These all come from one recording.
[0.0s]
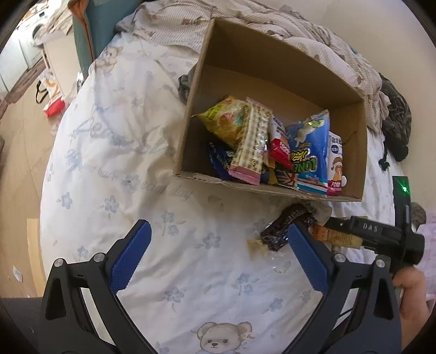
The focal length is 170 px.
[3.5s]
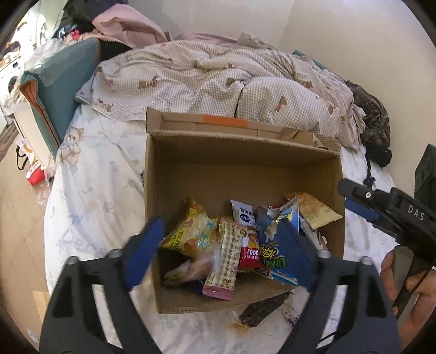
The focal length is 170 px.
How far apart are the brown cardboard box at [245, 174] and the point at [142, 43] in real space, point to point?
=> 888 mm or so.
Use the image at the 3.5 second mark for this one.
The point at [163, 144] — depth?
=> I'd say 173 mm.
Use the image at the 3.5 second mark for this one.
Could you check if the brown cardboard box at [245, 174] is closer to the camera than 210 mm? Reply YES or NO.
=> NO
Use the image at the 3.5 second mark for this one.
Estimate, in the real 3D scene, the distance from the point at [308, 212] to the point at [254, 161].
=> Estimated: 120 mm.
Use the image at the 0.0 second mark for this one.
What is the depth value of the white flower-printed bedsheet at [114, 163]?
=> Approximately 193 mm.
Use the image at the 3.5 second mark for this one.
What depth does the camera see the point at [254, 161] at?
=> 261 mm.
